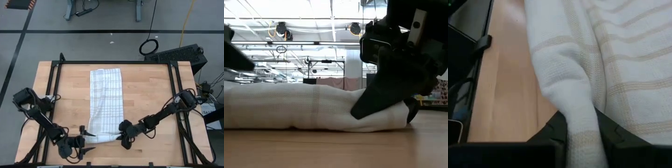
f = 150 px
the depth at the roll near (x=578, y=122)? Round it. 0.08 m
